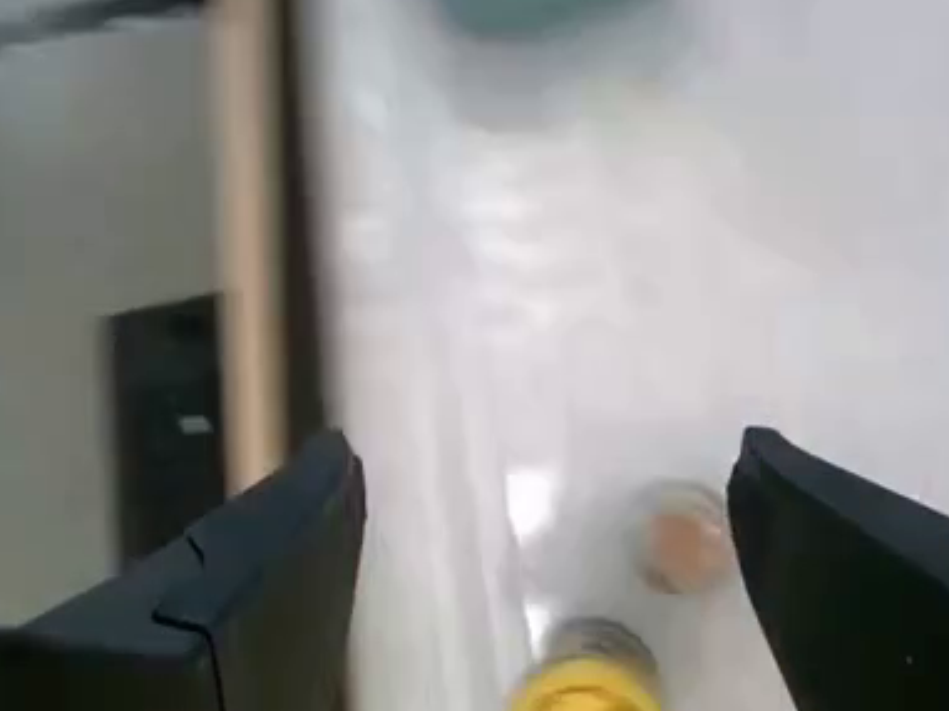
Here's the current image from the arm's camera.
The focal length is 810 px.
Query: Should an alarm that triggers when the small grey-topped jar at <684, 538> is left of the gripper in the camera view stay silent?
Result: yes
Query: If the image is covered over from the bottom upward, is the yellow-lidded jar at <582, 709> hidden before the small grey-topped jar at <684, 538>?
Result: yes
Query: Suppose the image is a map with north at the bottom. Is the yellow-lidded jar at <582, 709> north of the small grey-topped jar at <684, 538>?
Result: yes
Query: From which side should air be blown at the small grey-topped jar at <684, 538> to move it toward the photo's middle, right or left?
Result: right
